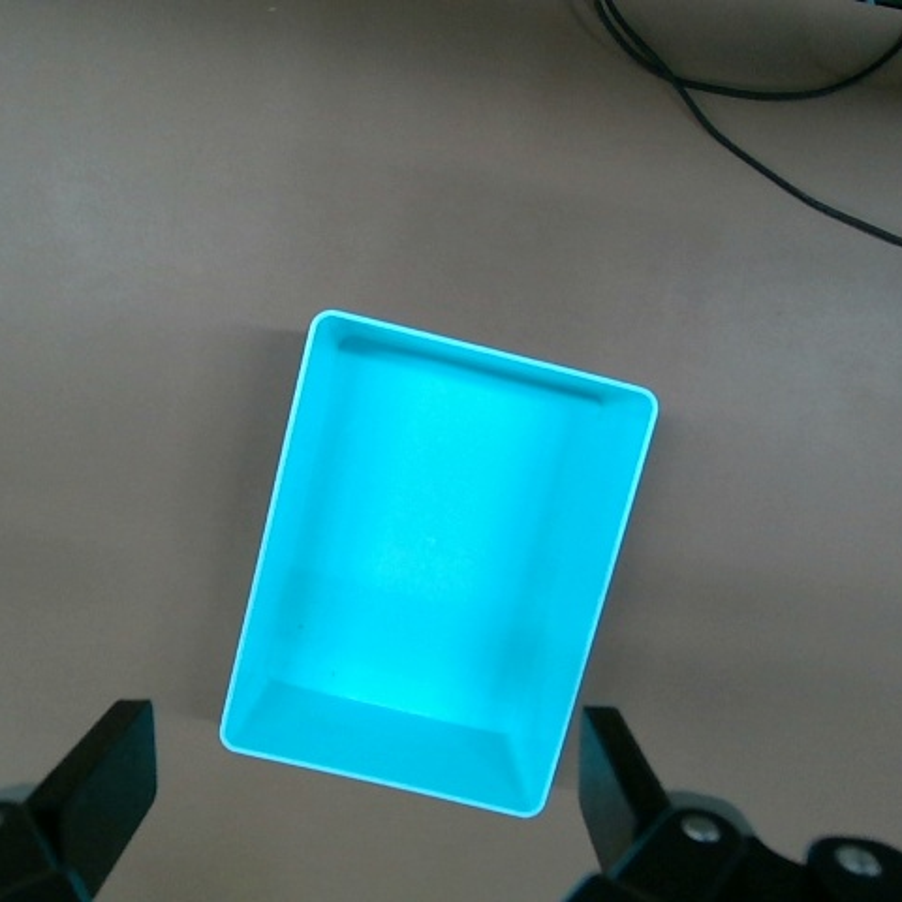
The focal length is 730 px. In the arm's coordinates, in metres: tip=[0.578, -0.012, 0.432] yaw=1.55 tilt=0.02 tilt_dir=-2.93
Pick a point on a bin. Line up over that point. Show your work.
Bin: at (444, 564)
Where the gripper would land: (406, 478)
Gap right in the picture ~ 0.031 m
Gap up in the picture ~ -0.073 m
Picture right, in the arm's axes = (cos(yaw), sin(yaw)) = (cos(1.55), sin(1.55)) = (0.021, 1.000)
Picture up, in the arm's axes = (-sin(yaw), cos(yaw)) = (-1.000, 0.021)
Move = gap right * picture right + gap up * picture up = 0.031 * (0.021, 1.000) + (-0.073) * (-1.000, 0.021) = (0.074, 0.029) m
Target = tip + move = (0.578, -0.012) + (0.074, 0.029) = (0.652, 0.017) m
Distance to move = sqrt(0.074**2 + 0.029**2) = 0.079 m
Lined up before the move (within 0.02 m)? 0.079 >= 0.02, so no
